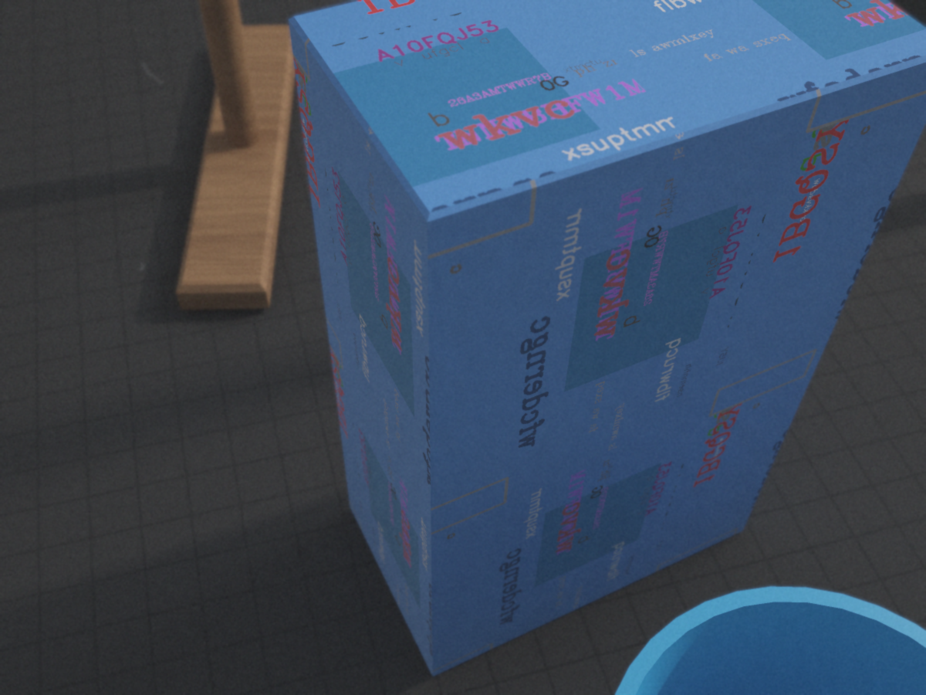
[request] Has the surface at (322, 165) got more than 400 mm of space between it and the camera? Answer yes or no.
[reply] No.
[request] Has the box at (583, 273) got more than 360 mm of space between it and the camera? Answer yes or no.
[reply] No.
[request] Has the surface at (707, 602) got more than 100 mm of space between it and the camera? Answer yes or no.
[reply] Yes.
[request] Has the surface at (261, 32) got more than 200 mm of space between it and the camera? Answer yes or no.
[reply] Yes.
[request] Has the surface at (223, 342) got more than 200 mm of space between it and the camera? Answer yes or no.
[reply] Yes.
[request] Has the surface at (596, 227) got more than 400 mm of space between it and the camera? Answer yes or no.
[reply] No.
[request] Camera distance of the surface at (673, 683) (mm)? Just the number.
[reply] 190
